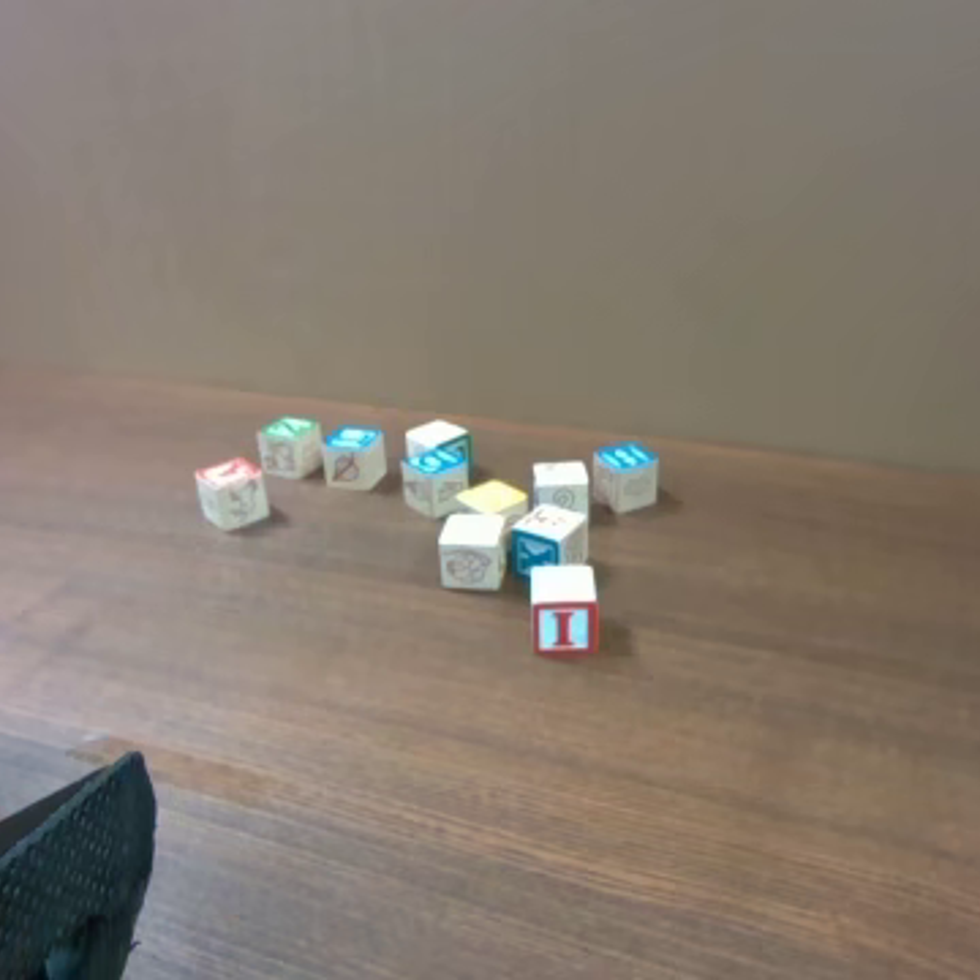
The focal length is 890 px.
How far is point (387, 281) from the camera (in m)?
0.656
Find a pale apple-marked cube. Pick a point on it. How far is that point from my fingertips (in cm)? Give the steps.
Where the fingertips would meet: at (577, 811), depth ≈ 9.5 cm
Pale apple-marked cube: at (475, 532), depth ≈ 45.8 cm
Forward = object depth - fingertip depth = 45.8 - 9.5 = 36.3 cm
Right of the fingertips ≈ -5.4 cm
Down from the fingertips ≈ -1.2 cm
Total distance = sqrt(forward^2 + right^2 + down^2) = sqrt(36.3^2 + (-5.4)^2 + (-1.2)^2) = 36.7 cm
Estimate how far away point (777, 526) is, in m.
0.523
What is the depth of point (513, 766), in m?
0.348
